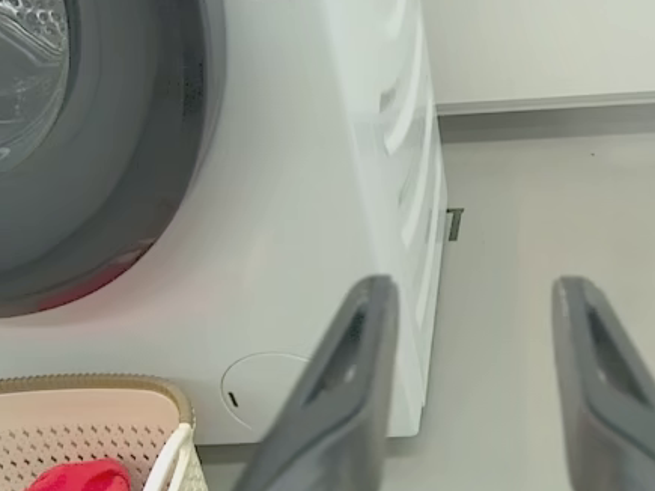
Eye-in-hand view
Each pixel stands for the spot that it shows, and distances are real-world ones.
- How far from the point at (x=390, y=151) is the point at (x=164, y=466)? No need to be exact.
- 26 centimeters
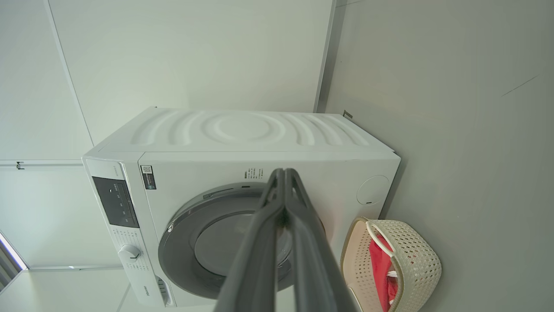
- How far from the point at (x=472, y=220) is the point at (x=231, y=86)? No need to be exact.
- 86 centimeters
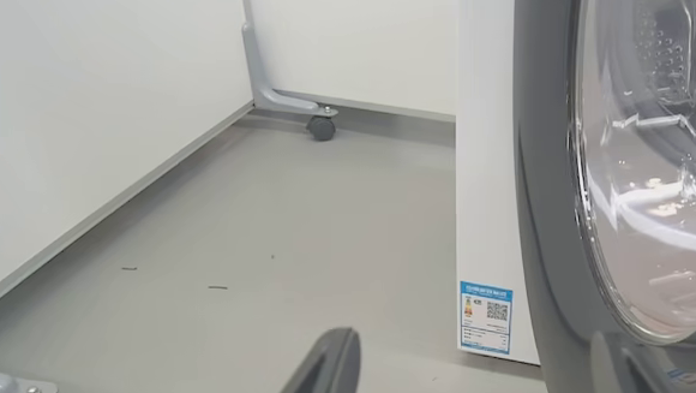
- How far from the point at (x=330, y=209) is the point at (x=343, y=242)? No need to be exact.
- 11 centimeters
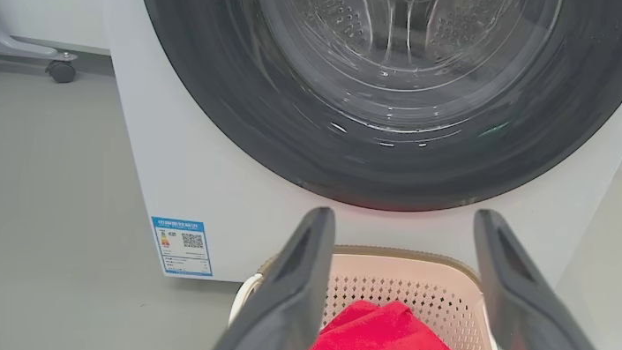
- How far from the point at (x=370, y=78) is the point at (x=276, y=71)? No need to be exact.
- 10 centimeters
